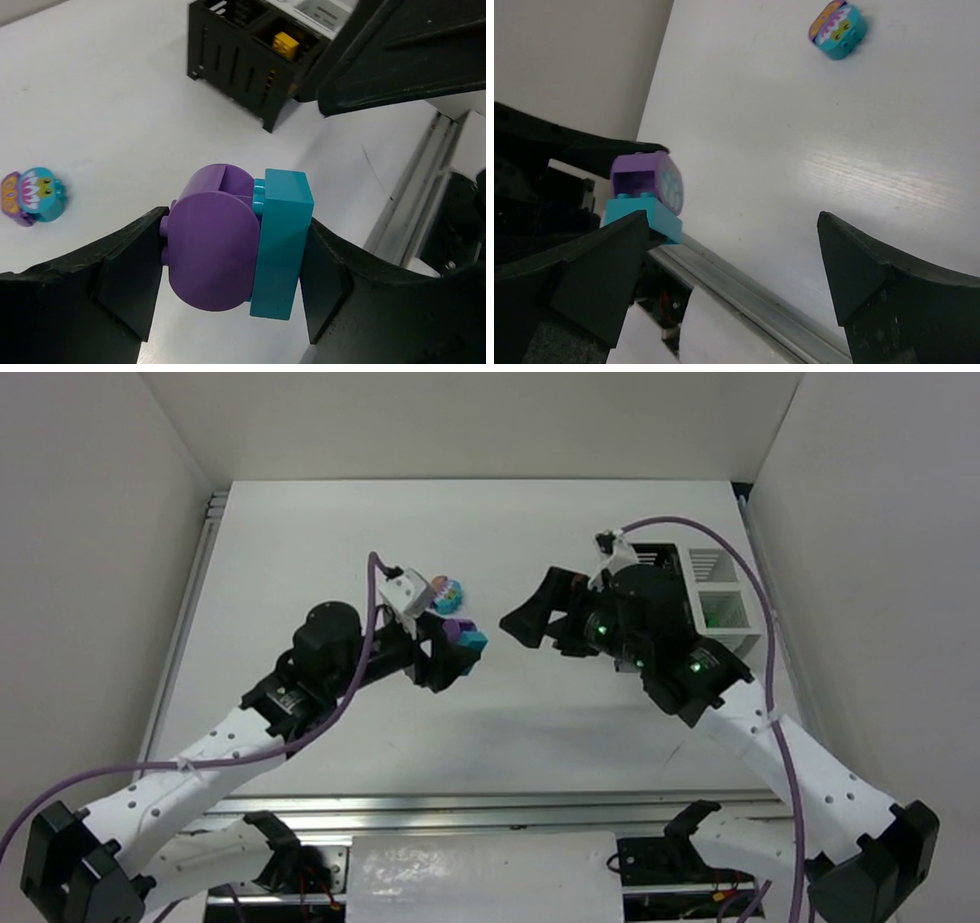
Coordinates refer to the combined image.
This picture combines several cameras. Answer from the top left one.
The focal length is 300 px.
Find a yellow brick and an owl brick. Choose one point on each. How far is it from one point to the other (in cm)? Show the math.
Yellow brick: at (285, 41), depth ~ 44.5 cm
Owl brick: at (32, 195), depth ~ 34.8 cm
Gap across the image ~ 38.6 cm
Depth gap = 44.5 - 34.8 = 9.7 cm
Distance = sqrt(gap across the image**2 + depth gap**2) = sqrt(38.6**2 + 9.7**2) = 39.8 cm
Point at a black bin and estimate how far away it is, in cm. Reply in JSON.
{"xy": [243, 53], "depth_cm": 41.7}
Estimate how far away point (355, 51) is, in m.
0.124
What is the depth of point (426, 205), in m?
0.503
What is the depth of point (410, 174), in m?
0.526
